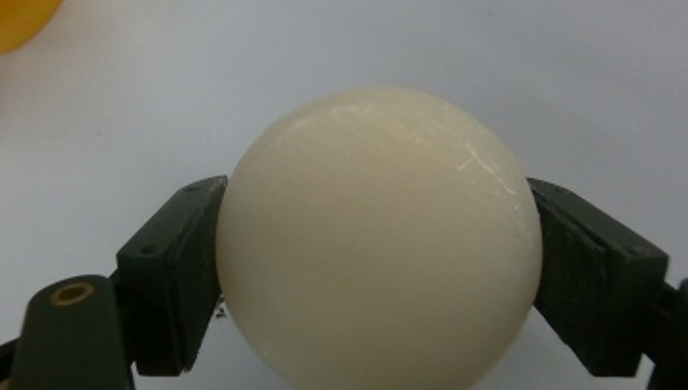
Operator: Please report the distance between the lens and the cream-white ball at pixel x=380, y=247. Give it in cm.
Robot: That's 6.8 cm.
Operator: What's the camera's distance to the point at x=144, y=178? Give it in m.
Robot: Estimated at 0.147 m.
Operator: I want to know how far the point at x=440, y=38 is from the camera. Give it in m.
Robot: It's about 0.136 m away.
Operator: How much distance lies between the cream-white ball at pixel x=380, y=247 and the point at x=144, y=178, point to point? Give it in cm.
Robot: Around 11.1 cm.
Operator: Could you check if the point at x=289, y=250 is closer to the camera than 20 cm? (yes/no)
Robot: yes
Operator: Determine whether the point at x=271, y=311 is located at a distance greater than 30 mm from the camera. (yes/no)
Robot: yes
